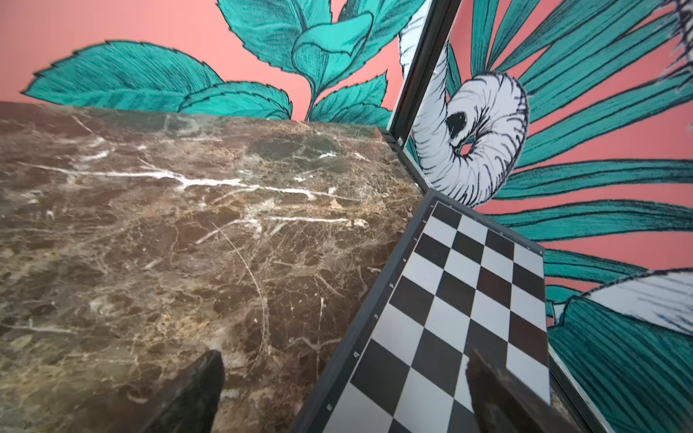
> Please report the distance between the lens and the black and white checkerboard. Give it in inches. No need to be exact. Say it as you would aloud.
Eight inches.
